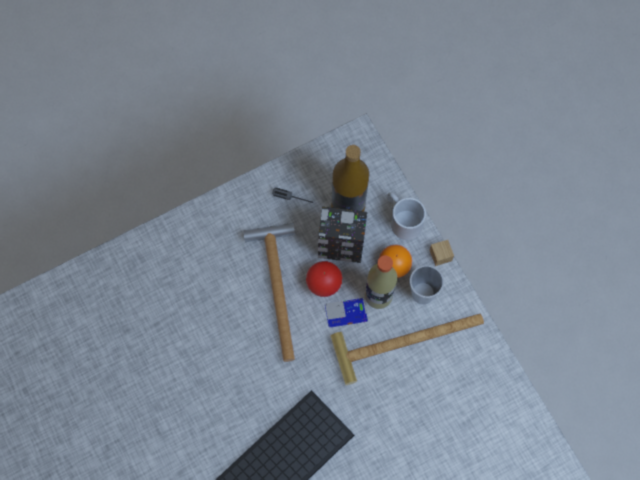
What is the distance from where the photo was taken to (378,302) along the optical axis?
242.4cm

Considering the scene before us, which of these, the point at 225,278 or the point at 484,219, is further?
the point at 484,219

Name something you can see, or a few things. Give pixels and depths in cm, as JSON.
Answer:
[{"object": "box", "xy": [341, 234], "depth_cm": 237.0}]

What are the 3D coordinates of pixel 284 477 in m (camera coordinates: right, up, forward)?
(-0.072, -0.482, 2.338)

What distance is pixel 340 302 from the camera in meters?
2.48

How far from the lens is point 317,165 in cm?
258.1

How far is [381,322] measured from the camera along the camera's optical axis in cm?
246.3

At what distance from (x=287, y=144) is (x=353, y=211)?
3.507 feet

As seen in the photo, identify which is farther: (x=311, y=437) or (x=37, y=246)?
(x=37, y=246)

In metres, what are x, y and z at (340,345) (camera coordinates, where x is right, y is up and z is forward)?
(0.043, -0.221, 2.419)

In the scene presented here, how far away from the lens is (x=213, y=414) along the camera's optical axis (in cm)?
239.5

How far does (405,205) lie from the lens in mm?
2509

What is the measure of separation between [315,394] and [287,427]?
0.296ft

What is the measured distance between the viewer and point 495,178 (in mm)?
3389

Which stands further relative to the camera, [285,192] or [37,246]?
[37,246]

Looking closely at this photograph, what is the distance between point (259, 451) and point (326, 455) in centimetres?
13.7

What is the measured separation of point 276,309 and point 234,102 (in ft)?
3.84

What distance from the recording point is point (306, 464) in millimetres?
2347
